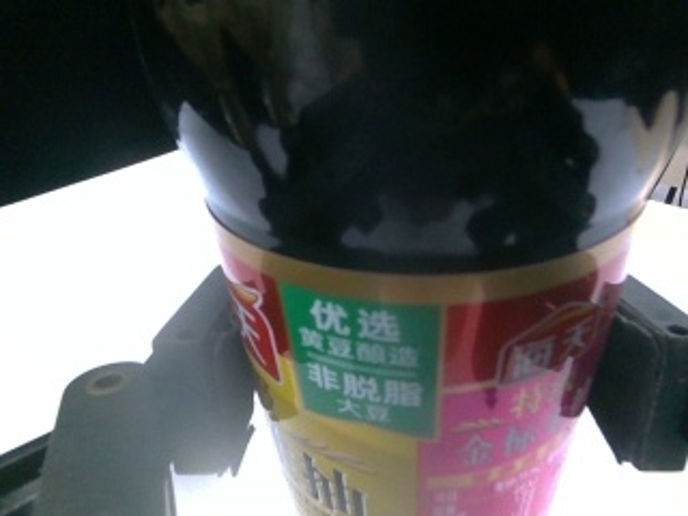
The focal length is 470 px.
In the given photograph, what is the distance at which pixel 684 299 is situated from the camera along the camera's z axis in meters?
0.224

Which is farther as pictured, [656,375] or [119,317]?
[119,317]

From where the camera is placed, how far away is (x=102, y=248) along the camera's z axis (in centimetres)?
31.5

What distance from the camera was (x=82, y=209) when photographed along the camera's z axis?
1.203 feet

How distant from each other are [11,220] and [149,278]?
15.9 centimetres

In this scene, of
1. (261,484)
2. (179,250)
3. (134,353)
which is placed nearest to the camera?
(261,484)

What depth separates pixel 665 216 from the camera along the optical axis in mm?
330

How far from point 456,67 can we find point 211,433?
0.201 ft

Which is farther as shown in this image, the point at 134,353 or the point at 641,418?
the point at 134,353

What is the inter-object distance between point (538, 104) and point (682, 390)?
57 mm

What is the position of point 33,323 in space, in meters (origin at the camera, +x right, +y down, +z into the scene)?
(-0.164, 0.035, 0.255)

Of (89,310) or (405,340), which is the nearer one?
(405,340)

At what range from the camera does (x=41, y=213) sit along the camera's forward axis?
1.198 feet

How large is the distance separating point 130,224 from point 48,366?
13.7 centimetres

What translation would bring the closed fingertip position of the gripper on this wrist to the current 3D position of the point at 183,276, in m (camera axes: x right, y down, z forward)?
(-0.109, 0.004, 0.169)

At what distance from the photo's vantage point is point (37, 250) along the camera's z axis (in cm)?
32.0

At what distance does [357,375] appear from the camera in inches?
1.75

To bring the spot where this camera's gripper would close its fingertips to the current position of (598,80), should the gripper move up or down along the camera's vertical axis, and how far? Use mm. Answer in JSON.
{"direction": "up", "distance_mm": 18}

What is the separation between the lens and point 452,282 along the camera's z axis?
3.8 cm

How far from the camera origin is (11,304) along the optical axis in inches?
10.70

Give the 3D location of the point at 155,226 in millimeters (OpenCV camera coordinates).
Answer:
(-131, -22, 333)

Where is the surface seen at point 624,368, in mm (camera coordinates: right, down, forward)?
(44, 17, 71)

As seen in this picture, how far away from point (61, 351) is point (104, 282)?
56 mm

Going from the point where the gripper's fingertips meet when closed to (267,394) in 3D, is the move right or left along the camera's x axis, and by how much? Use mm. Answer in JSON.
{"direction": "left", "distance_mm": 24}

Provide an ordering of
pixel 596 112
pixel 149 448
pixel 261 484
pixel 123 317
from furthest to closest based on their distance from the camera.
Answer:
pixel 123 317 > pixel 261 484 > pixel 149 448 > pixel 596 112

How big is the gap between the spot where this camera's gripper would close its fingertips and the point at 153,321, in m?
0.179
